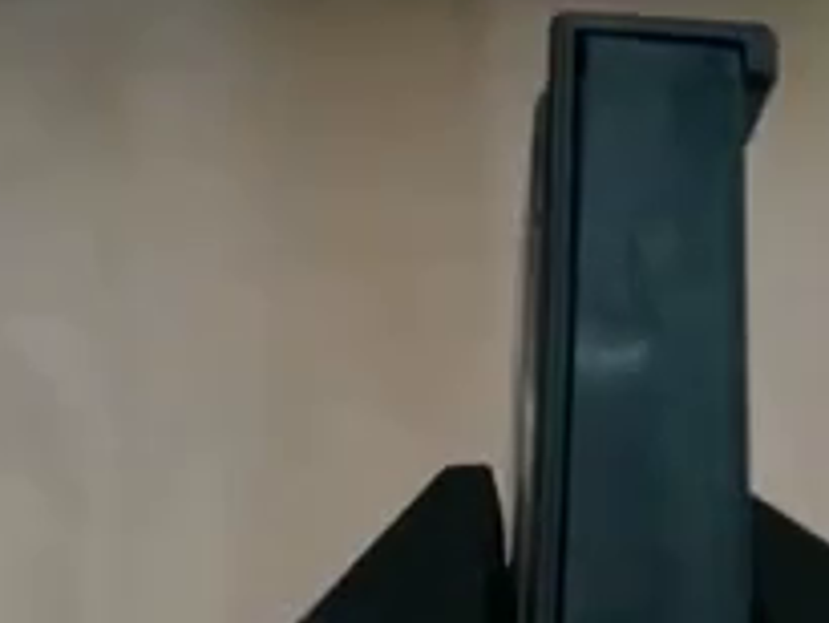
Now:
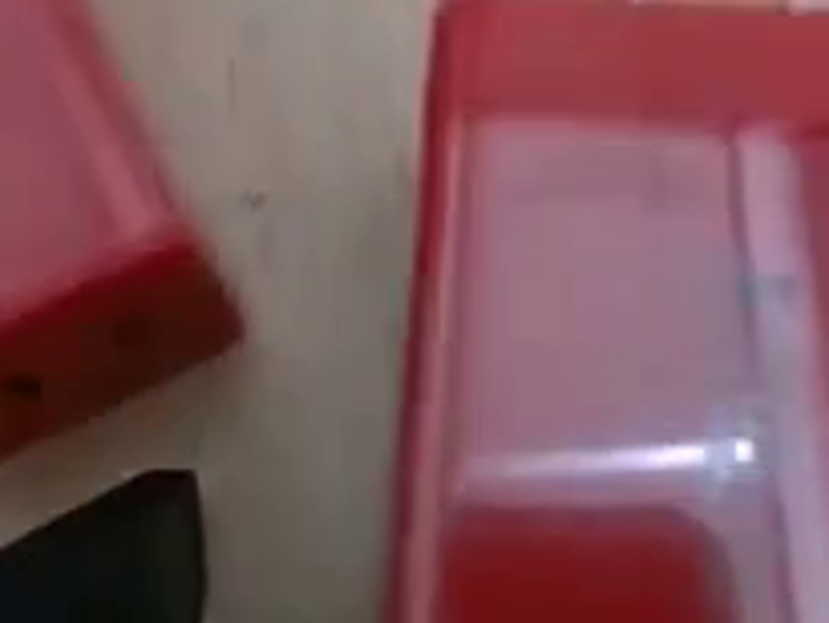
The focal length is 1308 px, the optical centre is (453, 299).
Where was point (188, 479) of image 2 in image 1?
on the gripper
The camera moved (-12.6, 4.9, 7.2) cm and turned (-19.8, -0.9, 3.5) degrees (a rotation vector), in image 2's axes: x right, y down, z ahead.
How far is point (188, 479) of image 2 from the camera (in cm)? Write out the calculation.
Same point in image 1: it moves with the camera, so can't triangulate
Depth by eye ≈ 10.3 cm
